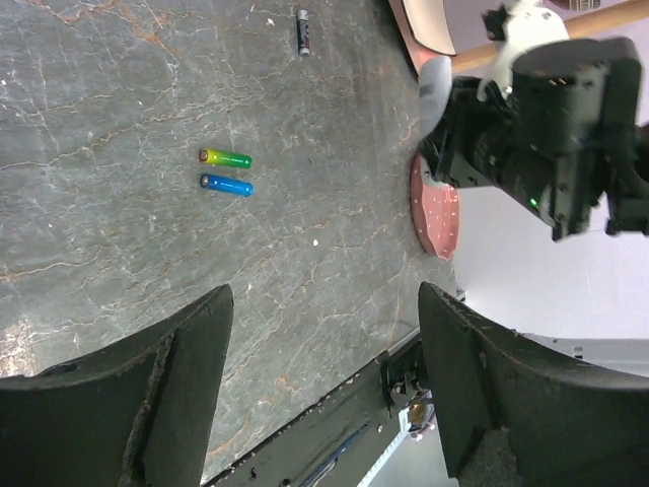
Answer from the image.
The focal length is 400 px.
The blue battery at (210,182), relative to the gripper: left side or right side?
left

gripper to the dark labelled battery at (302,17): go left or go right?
left

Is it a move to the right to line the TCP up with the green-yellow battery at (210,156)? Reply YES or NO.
NO.

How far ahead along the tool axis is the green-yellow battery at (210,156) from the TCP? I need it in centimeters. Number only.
14.1

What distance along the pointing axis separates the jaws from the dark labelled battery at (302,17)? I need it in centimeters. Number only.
32.9

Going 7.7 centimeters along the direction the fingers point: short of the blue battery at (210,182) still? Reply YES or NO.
YES.

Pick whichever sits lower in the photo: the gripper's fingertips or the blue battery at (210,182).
The gripper's fingertips.

